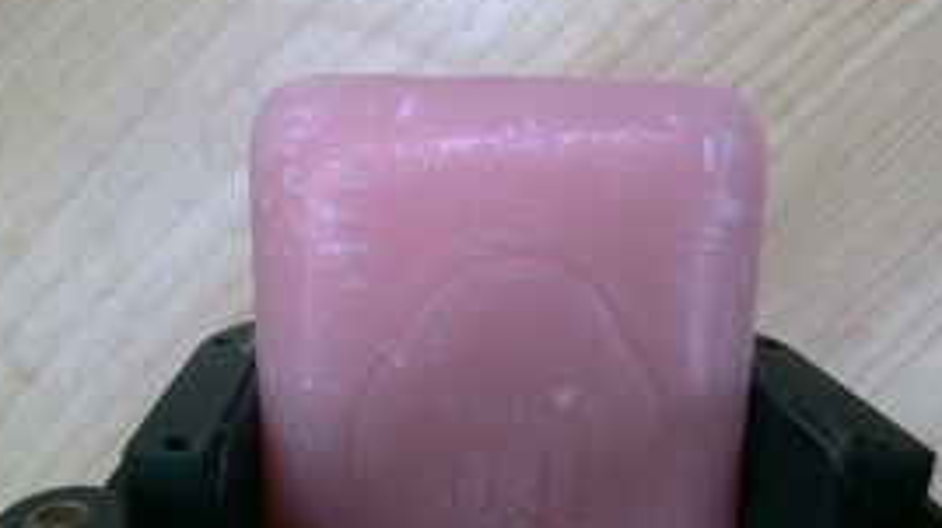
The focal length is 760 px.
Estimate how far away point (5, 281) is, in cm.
13.5
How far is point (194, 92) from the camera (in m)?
0.129
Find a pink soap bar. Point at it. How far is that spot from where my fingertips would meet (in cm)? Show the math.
Where the fingertips would meet: pixel (474, 418), depth ≈ 11.4 cm
Pink soap bar: pixel (509, 218), depth ≈ 7.0 cm
Ahead = object depth − fingertip depth = 7.0 − 11.4 = -4.4 cm
Right of the fingertips ≈ 0.0 cm
Down from the fingertips ≈ -2.1 cm
Straight-line distance = √(ahead² + right² + down²) = √((-4.4)² + 0.0² + (-2.1)²) = 4.9 cm
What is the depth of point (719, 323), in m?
0.072
